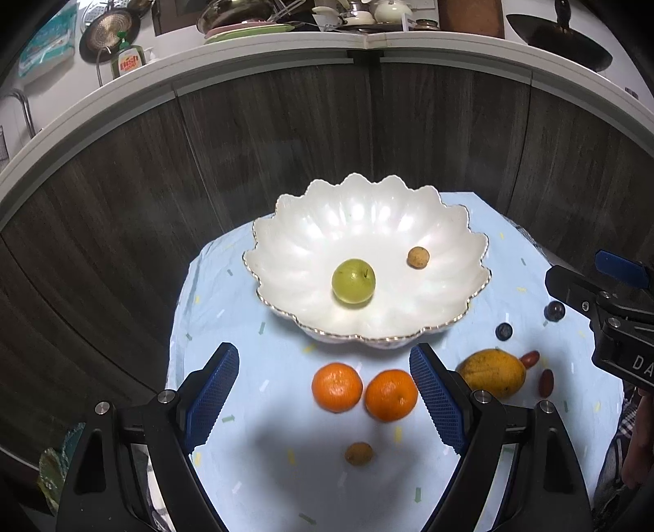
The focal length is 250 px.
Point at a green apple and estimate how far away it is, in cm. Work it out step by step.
Location: (353, 280)
Opposite edges: (352, 305), (355, 258)
Apparent size = sqrt((355 - 352)^2 + (305 - 258)^2) = 47 px
Actual size ≈ 4.9 cm
Depth = focal length * actual size / apparent size = 250 * 4.9 / 47 = 26.1 cm
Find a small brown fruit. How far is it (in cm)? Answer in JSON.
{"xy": [418, 258], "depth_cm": 30.4}
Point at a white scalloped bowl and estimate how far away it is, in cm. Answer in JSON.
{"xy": [449, 245], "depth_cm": 30.2}
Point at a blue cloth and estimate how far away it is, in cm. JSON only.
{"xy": [229, 327], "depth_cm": 28.2}
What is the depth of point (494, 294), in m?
0.271
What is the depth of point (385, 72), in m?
0.423
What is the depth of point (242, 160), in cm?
41.2
